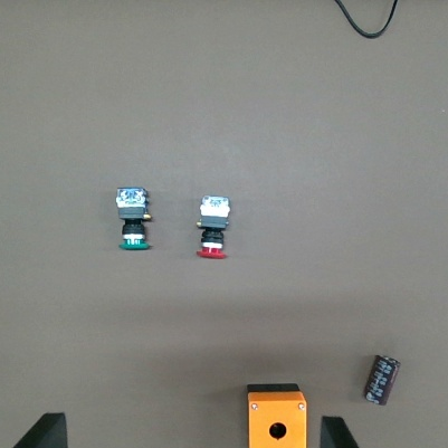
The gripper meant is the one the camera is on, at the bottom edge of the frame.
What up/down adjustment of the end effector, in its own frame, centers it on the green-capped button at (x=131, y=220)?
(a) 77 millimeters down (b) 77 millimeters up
(b)

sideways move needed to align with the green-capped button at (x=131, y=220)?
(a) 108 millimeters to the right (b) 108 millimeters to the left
(b)

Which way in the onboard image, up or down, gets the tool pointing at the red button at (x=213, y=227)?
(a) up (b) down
(a)

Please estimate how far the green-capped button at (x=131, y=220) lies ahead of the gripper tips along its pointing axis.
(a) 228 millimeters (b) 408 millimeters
(b)

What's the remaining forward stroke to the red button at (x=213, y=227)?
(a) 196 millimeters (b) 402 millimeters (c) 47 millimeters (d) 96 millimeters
(b)

